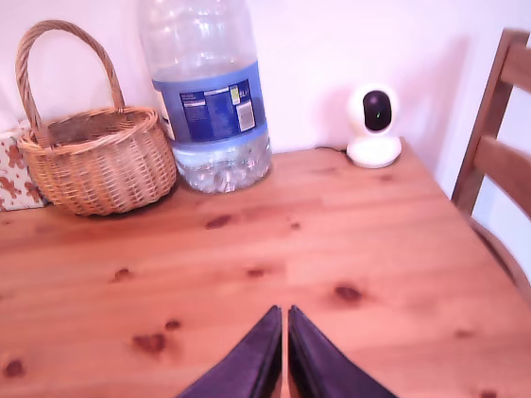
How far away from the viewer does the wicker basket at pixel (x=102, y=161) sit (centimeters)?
The range from the camera to the wicker basket at pixel (x=102, y=161) is 59.5 cm.

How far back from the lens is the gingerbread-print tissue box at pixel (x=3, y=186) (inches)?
Relative to the camera, the gingerbread-print tissue box at pixel (x=3, y=186) sits at a depth of 27.5 in.

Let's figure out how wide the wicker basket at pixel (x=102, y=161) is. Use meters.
The wicker basket at pixel (x=102, y=161) is roughly 0.174 m across.

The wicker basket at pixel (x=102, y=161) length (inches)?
The actual length of the wicker basket at pixel (x=102, y=161) is close to 11.0 in.

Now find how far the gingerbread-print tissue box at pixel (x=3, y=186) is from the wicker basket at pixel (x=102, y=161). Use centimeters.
A string stretched from the wicker basket at pixel (x=102, y=161) to the gingerbread-print tissue box at pixel (x=3, y=186) would measure 23.0 cm.

